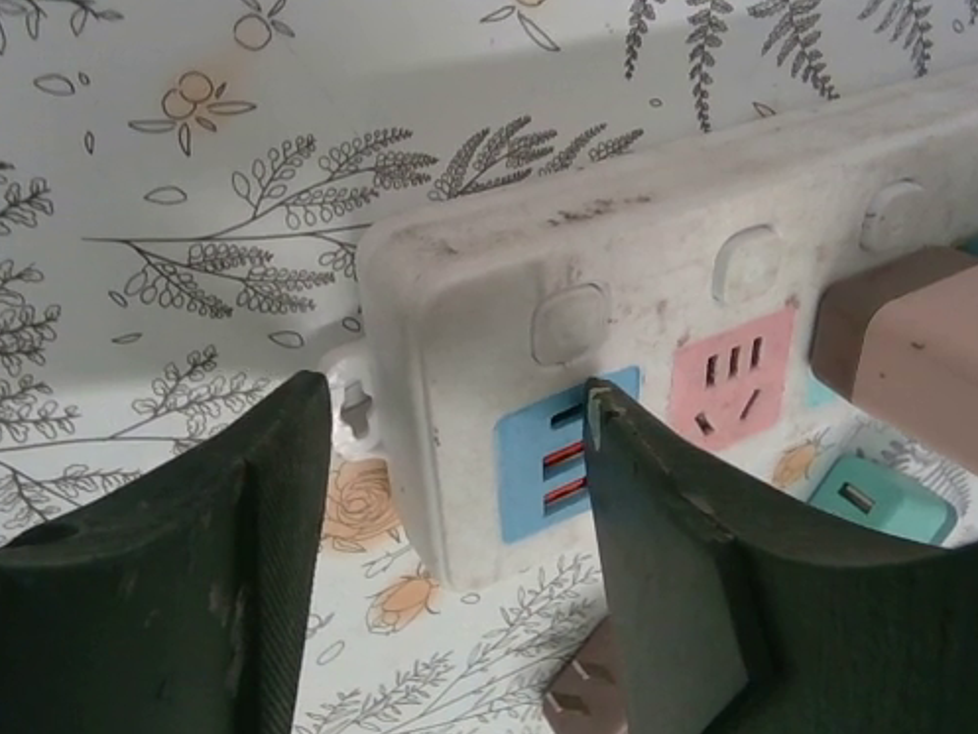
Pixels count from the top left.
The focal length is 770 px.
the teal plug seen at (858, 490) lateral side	right
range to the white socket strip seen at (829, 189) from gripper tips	8.6 cm
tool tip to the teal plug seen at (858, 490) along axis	3.5 cm
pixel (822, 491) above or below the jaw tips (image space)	below
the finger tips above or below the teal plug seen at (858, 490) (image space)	above
